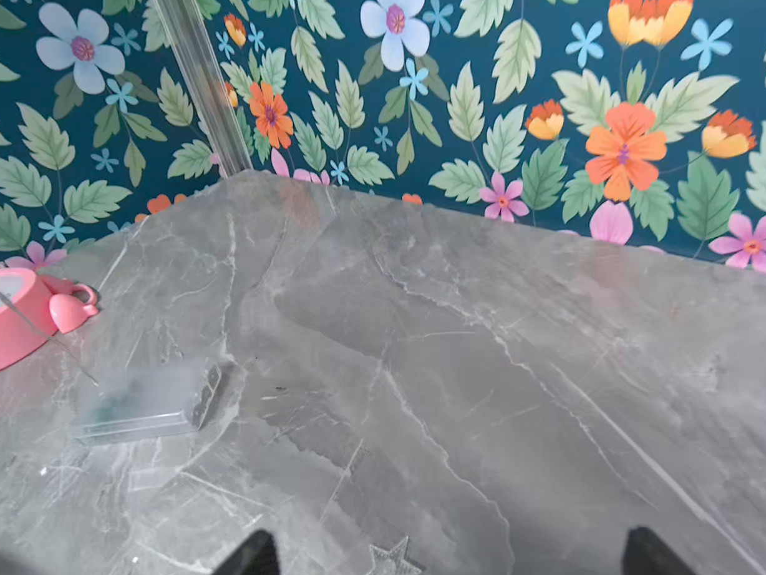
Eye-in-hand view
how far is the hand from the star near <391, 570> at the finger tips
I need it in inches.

5.3

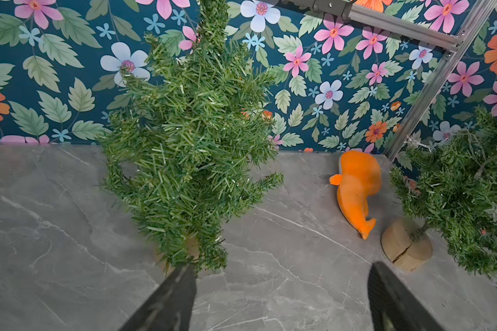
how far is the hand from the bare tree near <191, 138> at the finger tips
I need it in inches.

7.3

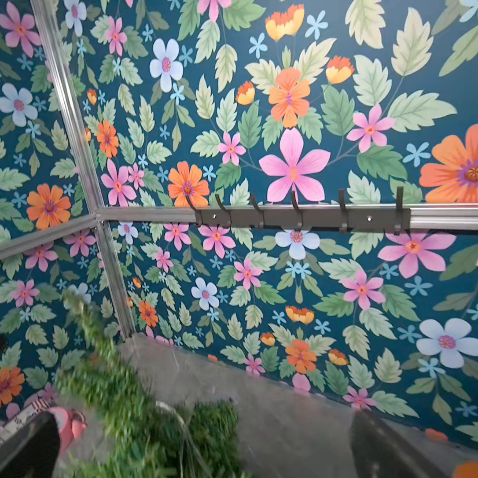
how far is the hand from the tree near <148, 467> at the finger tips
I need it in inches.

6.0

